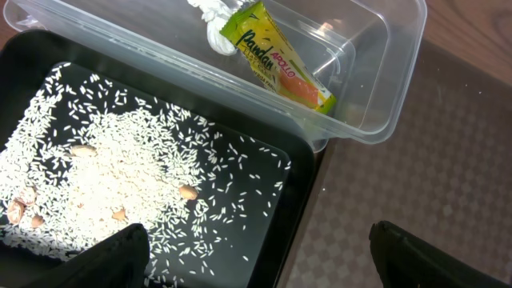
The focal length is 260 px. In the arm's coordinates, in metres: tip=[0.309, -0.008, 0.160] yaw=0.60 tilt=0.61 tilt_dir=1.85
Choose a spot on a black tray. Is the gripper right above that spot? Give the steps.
Black tray: at (38, 49)
Where the gripper would land: (218, 197)
Gap right in the image ≈ -0.157 m
Gap up in the image ≈ 0.126 m
Image right, in the arm's axes = (cos(yaw), sin(yaw)) = (cos(0.60), sin(0.60)) = (0.825, 0.565)
Image up, in the arm's axes = (-sin(yaw), cos(yaw)) = (-0.565, 0.825)
Move = gap right * image right + gap up * image up = -0.157 * (0.825, 0.565) + 0.126 * (-0.565, 0.825) = (-0.201, 0.015) m
Goal = tip + move = (0.309, -0.008) + (-0.201, 0.015) = (0.108, 0.007) m
Distance to move = sqrt((-0.201)^2 + 0.015^2) = 0.202 m
Lined up (within 0.02 m)? 0.202 >= 0.02, so no
